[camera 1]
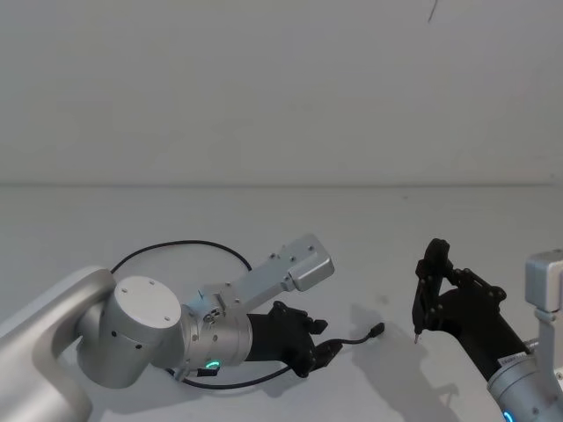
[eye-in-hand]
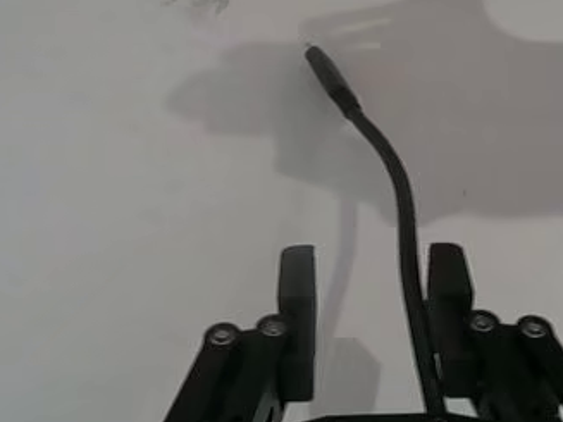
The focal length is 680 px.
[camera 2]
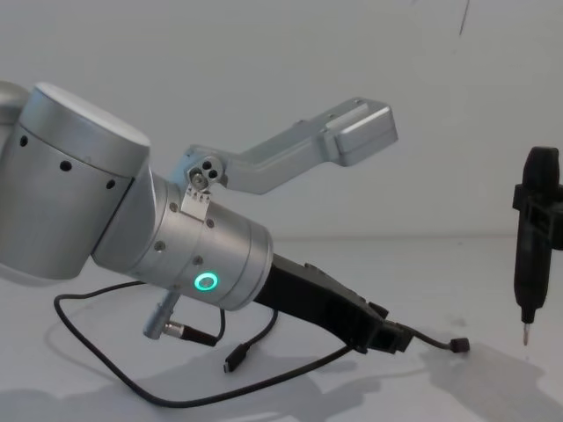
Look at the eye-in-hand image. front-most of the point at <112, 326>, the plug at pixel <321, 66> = the point at <112, 326>
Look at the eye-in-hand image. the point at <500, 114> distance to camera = 25.1 centimeters
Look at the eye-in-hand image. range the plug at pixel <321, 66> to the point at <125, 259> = 10.2 centimeters
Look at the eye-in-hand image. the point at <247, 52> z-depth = 27.6 centimeters
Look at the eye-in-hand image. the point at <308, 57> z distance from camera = 26.7 centimeters
